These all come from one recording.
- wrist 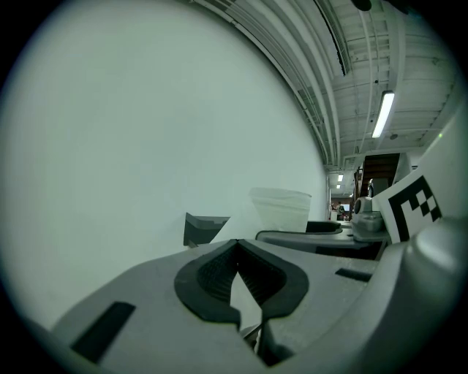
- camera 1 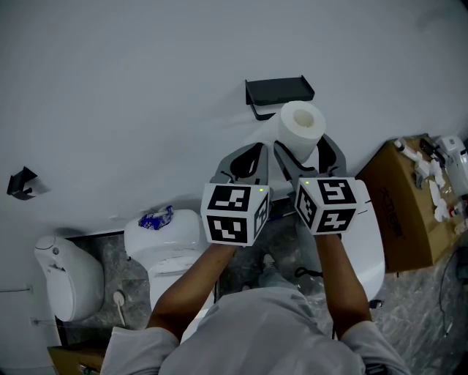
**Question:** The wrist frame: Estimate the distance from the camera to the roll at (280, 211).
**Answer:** Approx. 0.116 m

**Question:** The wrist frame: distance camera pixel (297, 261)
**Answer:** Approx. 0.059 m

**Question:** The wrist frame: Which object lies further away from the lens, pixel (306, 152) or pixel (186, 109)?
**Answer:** Pixel (306, 152)

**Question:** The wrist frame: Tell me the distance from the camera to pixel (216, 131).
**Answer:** Approx. 0.370 m

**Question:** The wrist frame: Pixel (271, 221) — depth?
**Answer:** Approx. 0.116 m

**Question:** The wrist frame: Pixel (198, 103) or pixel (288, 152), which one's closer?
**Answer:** Pixel (198, 103)

